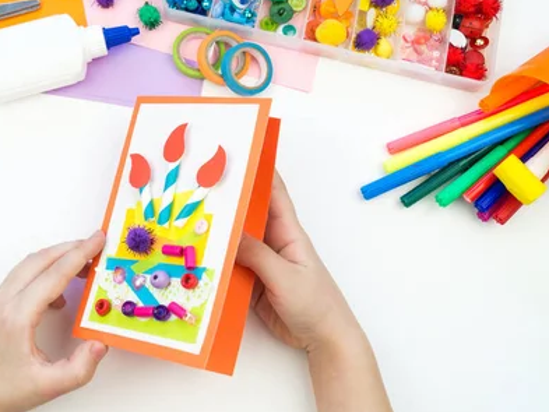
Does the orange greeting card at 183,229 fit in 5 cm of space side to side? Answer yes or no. no
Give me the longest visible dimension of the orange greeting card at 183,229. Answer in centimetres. I'd guess 17.2 cm.
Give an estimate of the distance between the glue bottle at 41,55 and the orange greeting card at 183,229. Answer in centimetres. About 18.4 cm.
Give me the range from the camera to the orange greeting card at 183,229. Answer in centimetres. 58.4 cm.
